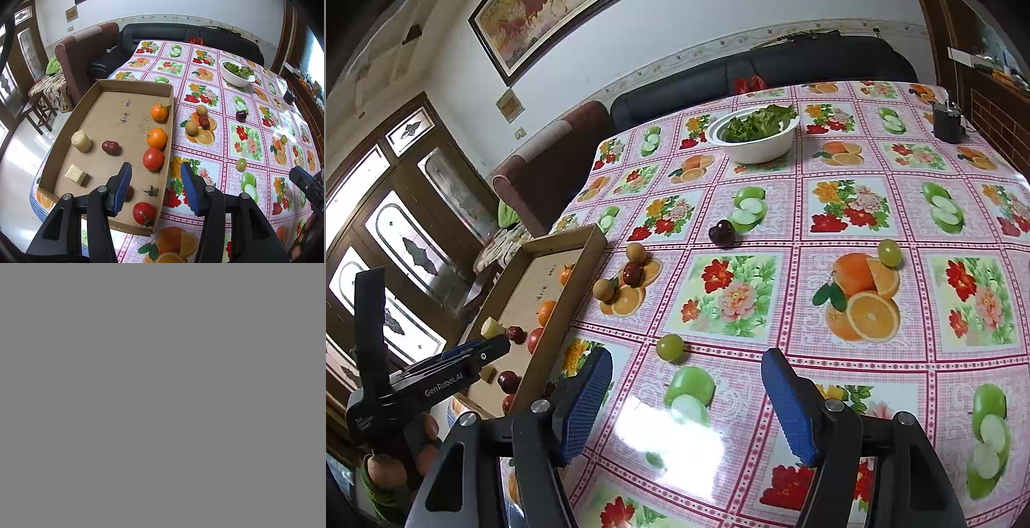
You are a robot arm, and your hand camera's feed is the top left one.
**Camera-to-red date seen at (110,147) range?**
7.9 inches

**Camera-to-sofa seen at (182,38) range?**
43.4 inches

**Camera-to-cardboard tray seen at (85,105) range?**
10.4 inches

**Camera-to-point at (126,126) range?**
9.7 inches

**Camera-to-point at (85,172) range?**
7.0 inches

